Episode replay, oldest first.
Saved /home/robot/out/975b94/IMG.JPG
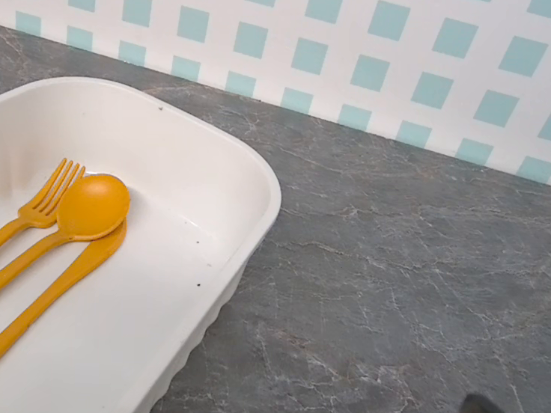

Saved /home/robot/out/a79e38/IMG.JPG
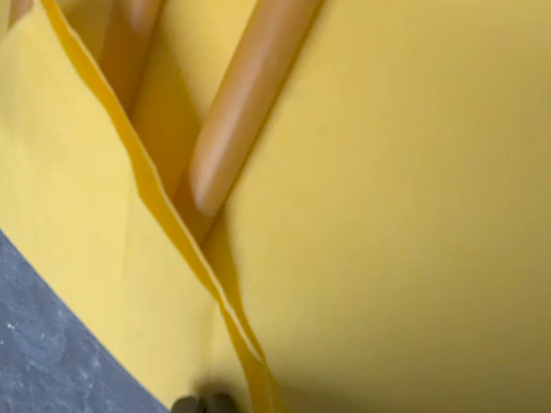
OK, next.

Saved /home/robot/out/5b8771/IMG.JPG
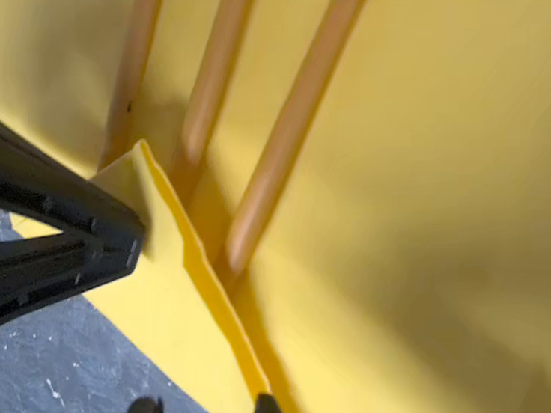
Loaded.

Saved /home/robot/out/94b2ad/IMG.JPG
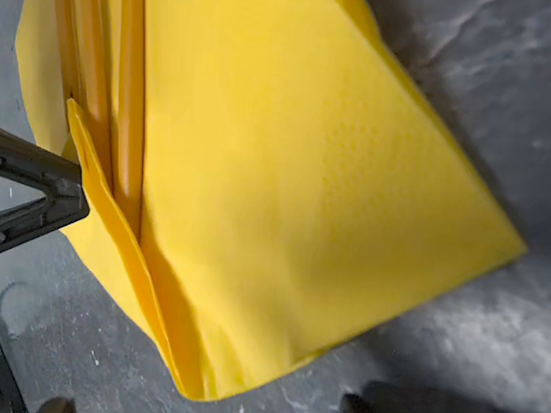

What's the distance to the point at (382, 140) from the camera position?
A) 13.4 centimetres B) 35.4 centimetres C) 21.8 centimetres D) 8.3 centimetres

D)

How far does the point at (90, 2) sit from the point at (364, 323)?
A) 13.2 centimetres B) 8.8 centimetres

A)

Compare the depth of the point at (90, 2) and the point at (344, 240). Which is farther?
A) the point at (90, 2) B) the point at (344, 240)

A)

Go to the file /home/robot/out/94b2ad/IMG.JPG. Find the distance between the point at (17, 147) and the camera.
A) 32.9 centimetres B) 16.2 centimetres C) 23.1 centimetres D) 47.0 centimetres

B)

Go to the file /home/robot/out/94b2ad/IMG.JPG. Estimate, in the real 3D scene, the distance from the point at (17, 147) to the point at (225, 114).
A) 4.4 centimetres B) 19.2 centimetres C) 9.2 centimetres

C)

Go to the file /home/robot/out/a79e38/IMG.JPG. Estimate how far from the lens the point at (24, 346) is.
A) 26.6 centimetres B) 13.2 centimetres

B)

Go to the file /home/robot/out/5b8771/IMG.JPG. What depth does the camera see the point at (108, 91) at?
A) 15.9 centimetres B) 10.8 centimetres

A)

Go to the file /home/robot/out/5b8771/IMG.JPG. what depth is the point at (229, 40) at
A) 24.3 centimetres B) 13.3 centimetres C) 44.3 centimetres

B)

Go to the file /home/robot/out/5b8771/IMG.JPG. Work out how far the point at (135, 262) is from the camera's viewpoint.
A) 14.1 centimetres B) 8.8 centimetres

A)

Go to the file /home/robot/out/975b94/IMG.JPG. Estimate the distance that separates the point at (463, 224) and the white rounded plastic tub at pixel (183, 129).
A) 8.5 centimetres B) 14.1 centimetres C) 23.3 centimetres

C)

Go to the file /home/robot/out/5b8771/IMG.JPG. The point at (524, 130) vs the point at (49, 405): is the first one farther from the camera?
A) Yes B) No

B)

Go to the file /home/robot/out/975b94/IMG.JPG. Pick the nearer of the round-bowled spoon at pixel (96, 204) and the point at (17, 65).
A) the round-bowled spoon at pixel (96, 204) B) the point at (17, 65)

A)

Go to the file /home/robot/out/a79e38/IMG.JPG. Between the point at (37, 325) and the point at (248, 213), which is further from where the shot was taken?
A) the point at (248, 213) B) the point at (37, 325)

B)

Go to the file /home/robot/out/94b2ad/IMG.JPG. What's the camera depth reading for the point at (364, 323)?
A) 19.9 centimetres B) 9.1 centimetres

B)

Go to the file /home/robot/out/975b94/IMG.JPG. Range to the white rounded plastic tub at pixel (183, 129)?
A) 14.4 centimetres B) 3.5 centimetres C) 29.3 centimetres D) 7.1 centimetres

C)

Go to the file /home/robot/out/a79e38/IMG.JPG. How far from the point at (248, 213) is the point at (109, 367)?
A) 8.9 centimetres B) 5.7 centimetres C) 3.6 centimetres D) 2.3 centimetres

B)

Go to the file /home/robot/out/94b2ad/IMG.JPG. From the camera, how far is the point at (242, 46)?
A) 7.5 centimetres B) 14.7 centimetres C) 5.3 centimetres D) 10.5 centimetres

D)

